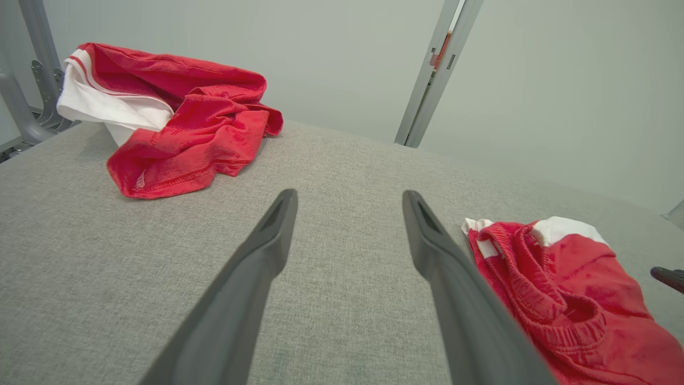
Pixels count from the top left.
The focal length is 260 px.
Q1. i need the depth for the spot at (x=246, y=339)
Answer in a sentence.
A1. The distance from the camera to the spot at (x=246, y=339) is 6.2 cm.

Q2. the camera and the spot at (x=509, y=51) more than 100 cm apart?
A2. no

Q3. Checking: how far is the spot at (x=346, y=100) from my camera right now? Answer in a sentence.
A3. Looking through the camera, the spot at (x=346, y=100) is about 69.8 cm away.

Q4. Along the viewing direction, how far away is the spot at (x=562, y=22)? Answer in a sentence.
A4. From where the picture was taken, the spot at (x=562, y=22) is about 56.4 cm away.

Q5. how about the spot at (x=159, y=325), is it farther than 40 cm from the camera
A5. no

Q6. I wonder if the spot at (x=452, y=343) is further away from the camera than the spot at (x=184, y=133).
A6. no

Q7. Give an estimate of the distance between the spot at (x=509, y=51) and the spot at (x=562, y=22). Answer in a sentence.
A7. In the real scene, the spot at (x=509, y=51) and the spot at (x=562, y=22) are separated by 12.1 cm, point to point.

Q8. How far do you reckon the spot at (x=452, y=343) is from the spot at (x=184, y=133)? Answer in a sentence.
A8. The Euclidean distance from the spot at (x=452, y=343) to the spot at (x=184, y=133) measures 28.7 cm.

